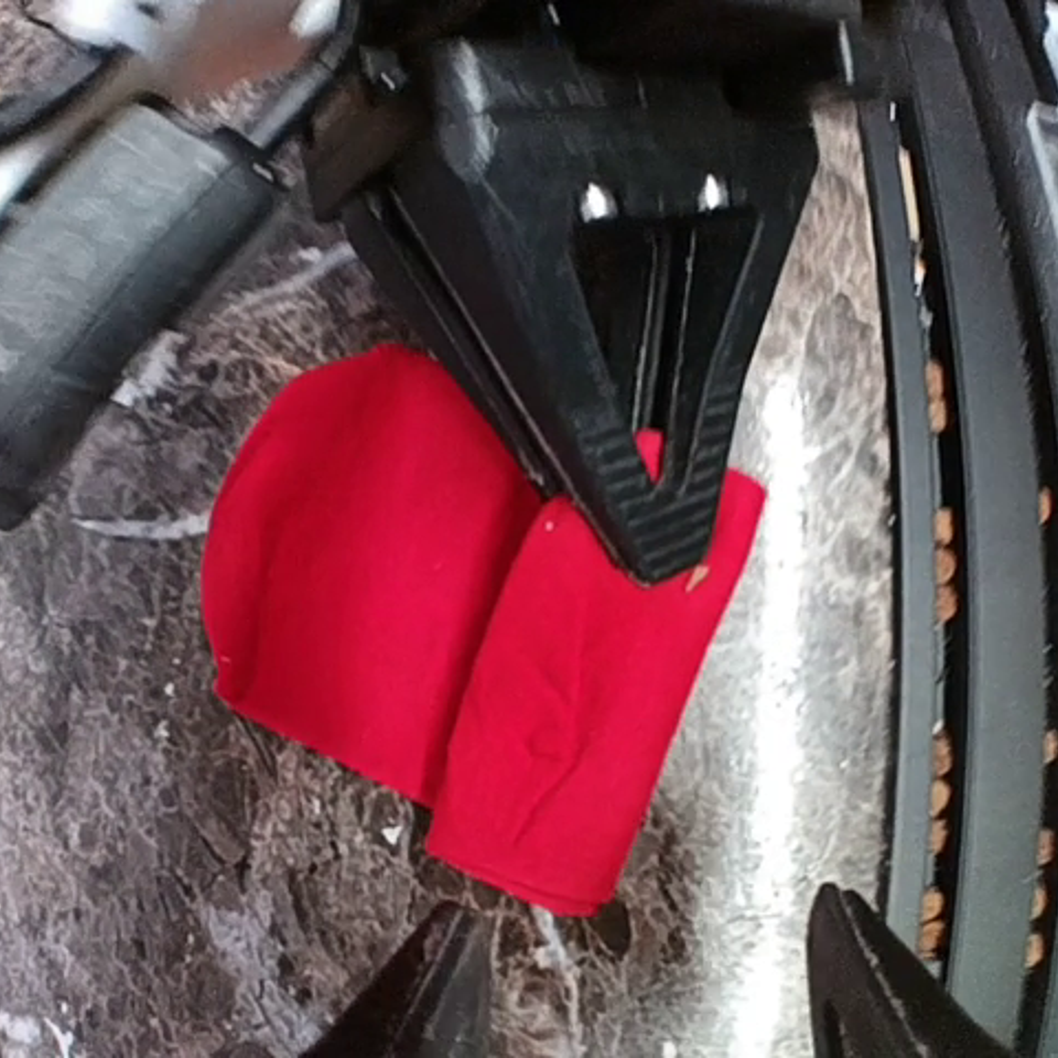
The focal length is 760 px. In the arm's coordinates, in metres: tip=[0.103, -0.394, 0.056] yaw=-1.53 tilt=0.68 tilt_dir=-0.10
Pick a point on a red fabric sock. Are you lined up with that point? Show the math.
Red fabric sock: pixel (589, 662)
Where the gripper would land if lowered vertically: (629, 887)
Error right in the picture: about -0.006 m
Error up in the picture: about 0.037 m
Picture right, in the arm's axes = (cos(yaw), sin(yaw)) = (cos(-1.53), sin(-1.53)) = (0.041, -0.999)
Picture up, in the arm's axes = (-sin(yaw), cos(yaw)) = (0.999, 0.041)
Move = error right * picture right + error up * picture up = -0.006 * (0.041, -0.999) + 0.037 * (0.999, 0.041) = (0.037, 0.008) m
New position = tip + move = (0.103, -0.394) + (0.037, 0.008) = (0.140, -0.386) m
Distance to move = sqrt(0.037^2 + 0.008^2) = 0.038 m
Lined up (within 0.02 m)? 0.038 >= 0.02, so no
